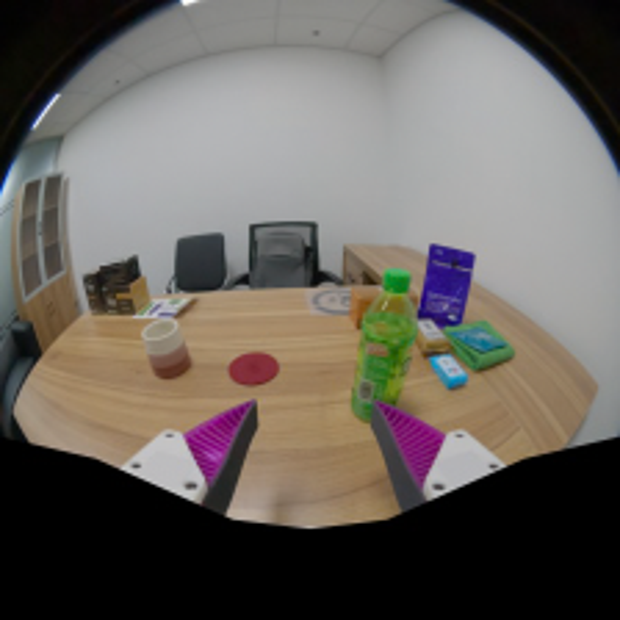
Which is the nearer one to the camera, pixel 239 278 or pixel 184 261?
pixel 239 278

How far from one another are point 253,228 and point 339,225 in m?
0.668

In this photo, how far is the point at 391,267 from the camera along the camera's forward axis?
3.402 feet

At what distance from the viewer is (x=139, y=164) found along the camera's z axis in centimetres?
128.3

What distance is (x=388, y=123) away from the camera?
141.8 centimetres

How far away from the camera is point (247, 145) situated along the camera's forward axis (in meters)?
1.407

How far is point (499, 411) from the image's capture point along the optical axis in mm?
271

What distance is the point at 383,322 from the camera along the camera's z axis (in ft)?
0.773

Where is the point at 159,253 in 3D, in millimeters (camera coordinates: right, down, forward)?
(-1218, -443, 1618)

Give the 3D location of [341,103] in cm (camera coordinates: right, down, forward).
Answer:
(23.3, -157.6, 133.1)

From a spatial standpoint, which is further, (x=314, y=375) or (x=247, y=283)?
(x=247, y=283)

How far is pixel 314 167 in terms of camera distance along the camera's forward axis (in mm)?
1534

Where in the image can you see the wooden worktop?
(278,416)

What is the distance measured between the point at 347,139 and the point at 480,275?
1.349 m

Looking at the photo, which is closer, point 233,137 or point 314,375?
point 314,375

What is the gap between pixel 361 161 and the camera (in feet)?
5.064

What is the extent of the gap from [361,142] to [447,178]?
2.714ft

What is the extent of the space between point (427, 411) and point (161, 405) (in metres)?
0.406
